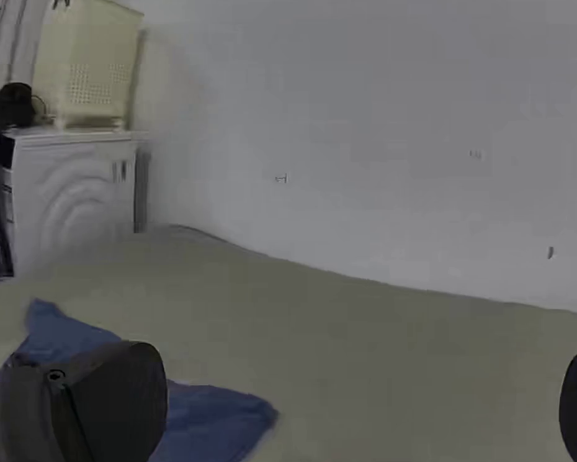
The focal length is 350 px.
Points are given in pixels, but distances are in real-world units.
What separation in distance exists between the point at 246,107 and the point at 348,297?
29.82 inches

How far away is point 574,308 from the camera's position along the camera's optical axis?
95.5 cm

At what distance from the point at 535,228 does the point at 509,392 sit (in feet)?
2.086

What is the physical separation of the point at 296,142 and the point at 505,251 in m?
0.808

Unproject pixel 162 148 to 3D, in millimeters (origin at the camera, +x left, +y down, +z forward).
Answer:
(542, -331, 1425)

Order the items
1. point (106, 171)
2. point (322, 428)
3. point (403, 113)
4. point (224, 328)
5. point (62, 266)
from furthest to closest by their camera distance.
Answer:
1. point (106, 171)
2. point (403, 113)
3. point (62, 266)
4. point (224, 328)
5. point (322, 428)

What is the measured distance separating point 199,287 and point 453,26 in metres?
1.106

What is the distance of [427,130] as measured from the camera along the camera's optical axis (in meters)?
1.022

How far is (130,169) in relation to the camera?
1.312 meters

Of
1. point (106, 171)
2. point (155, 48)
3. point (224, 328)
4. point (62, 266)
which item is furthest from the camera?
point (155, 48)

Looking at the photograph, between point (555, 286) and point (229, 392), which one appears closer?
point (229, 392)

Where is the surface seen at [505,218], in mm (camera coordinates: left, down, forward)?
(-698, -27, 989)

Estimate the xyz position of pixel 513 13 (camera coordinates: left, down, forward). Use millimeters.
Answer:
(-700, -700, 816)

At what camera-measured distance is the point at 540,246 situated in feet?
3.160

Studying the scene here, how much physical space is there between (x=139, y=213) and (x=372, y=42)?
1.210 meters

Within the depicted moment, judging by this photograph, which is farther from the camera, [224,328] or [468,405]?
[224,328]

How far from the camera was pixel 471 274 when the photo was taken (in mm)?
1071

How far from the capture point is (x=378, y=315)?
2.951ft

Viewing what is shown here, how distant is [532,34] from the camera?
811 mm

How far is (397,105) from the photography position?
1.040 meters

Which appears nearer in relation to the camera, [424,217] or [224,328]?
[224,328]

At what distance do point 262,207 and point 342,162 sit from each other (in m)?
0.343

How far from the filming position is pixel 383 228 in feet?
3.767
